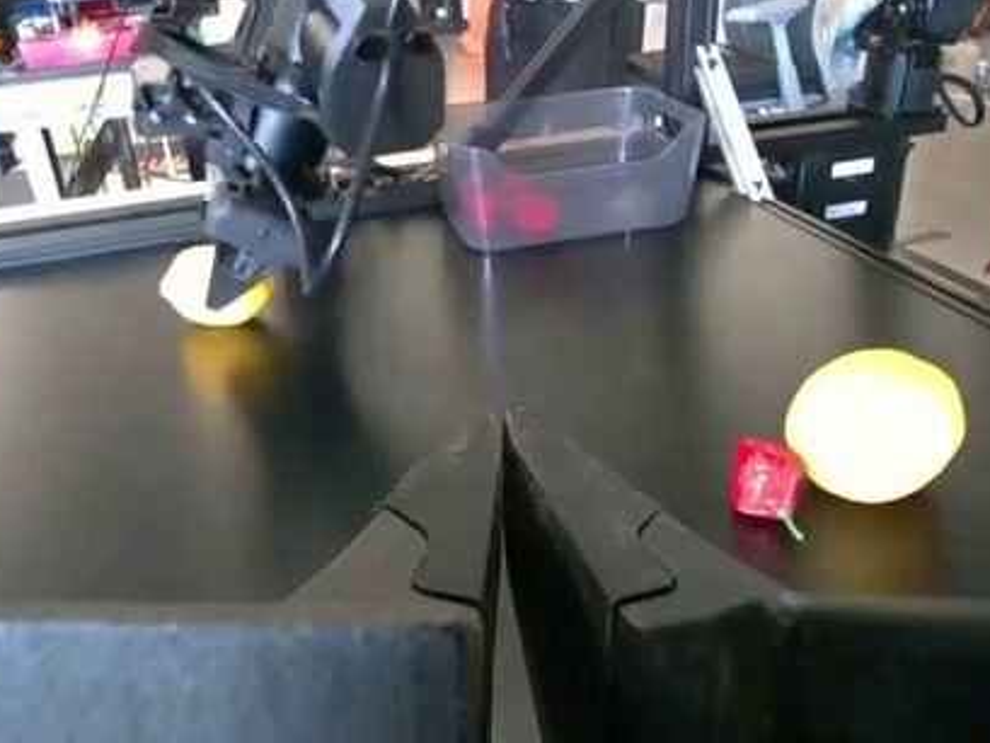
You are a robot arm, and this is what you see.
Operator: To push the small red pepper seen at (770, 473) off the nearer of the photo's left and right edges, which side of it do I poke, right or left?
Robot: left
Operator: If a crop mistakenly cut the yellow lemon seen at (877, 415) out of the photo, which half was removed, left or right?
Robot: right
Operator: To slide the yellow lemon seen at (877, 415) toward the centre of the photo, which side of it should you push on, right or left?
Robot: right
